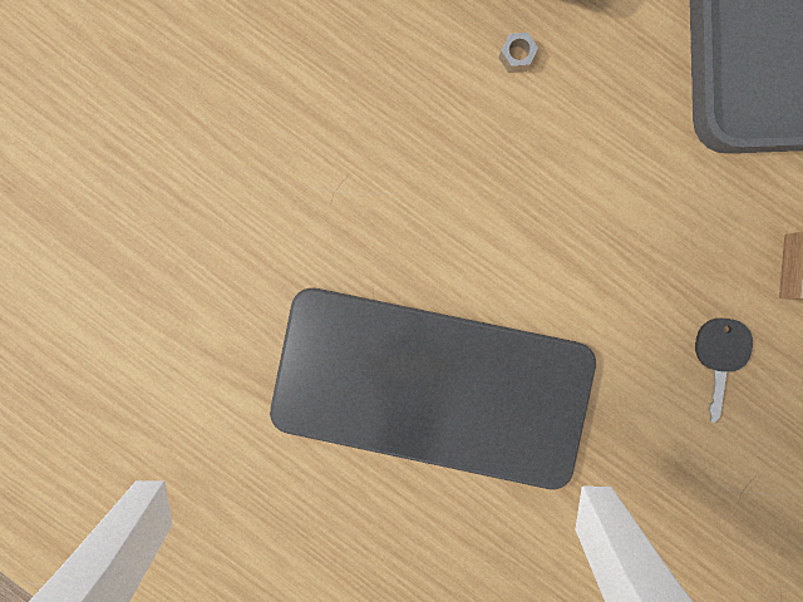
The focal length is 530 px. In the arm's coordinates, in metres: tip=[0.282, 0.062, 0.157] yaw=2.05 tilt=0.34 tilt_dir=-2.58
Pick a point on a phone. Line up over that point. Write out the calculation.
Phone: at (433, 388)
Spot straight below the gripper: (400, 371)
Error right in the image ~ 0.016 m
Error up in the image ~ -0.007 m
Image right, in the arm's axes = (cos(yaw), sin(yaw)) = (cos(2.05), sin(2.05)) = (-0.461, 0.887)
Image up, in the arm's axes = (-sin(yaw), cos(yaw)) = (-0.887, -0.461)
Move = error right * image right + error up * image up = 0.016 * (-0.461, 0.887) + (-0.007) * (-0.887, -0.461) = (-0.001, 0.017) m
Goal = tip + move = (0.282, 0.062) + (-0.001, 0.017) = (0.281, 0.079) m
Length of the move = sqrt((-0.001)**2 + 0.017**2) = 0.017 m
Lined up before moving (within 0.02 m)? 0.017 < 0.02, so yes
